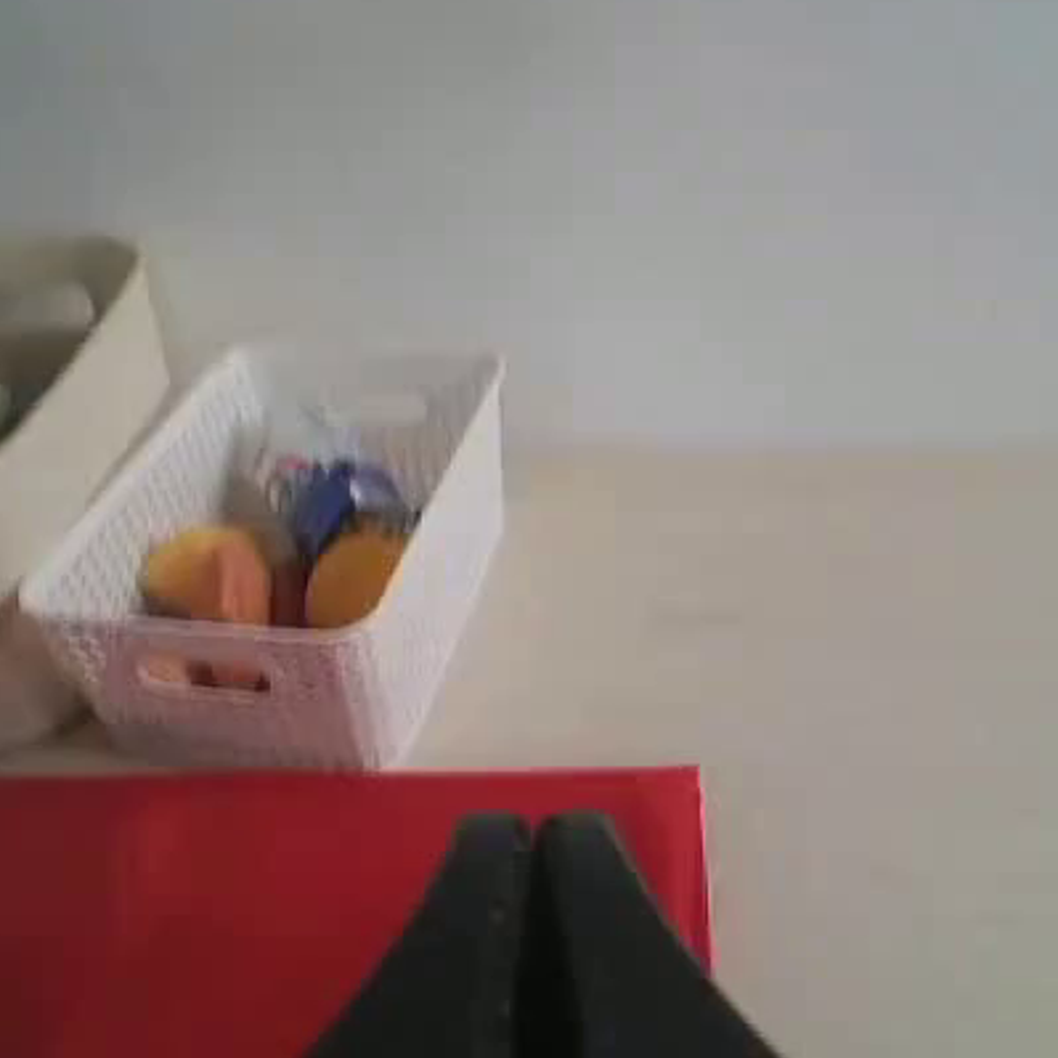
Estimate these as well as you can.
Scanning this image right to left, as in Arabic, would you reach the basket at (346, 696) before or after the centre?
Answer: after
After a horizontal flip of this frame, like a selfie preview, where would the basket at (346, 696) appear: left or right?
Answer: right
